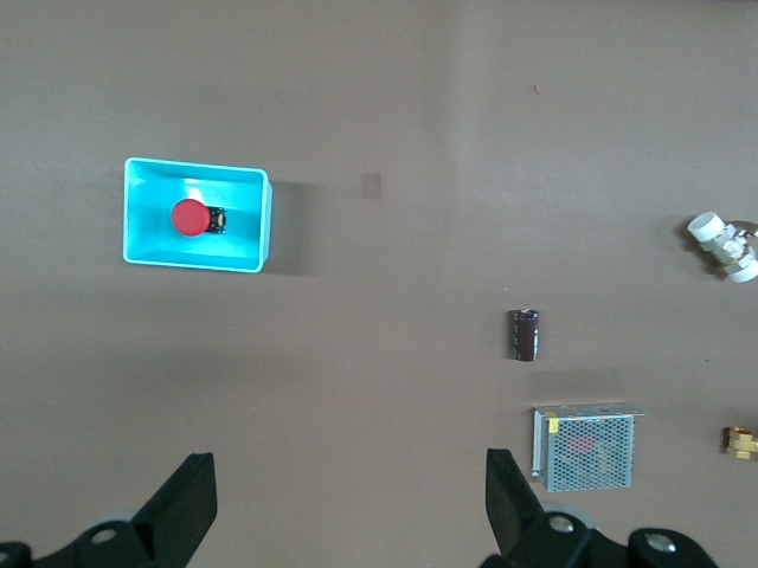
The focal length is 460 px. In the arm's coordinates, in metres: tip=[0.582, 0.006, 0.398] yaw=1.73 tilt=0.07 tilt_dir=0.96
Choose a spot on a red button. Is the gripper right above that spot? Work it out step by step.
Red button: pixel (191, 215)
Going straight down, the gripper lands at: (358, 295)
Error right in the image ≈ -0.170 m
Error up in the image ≈ 0.098 m
Image right, in the arm's axes = (cos(yaw), sin(yaw)) = (cos(1.73), sin(1.73)) = (-0.159, 0.987)
Image up, in the arm's axes = (-sin(yaw), cos(yaw)) = (-0.987, -0.159)
Move = error right · image right + error up · image up = -0.170 · (-0.159, 0.987) + 0.098 · (-0.987, -0.159) = (-0.070, -0.183) m
Goal = tip + move = (0.582, 0.006) + (-0.070, -0.183) = (0.512, -0.177) m
Distance to move = √((-0.070)² + (-0.183)²) = 0.196 m
Lined up (within 0.02 m)? 0.196 ≥ 0.02, so no
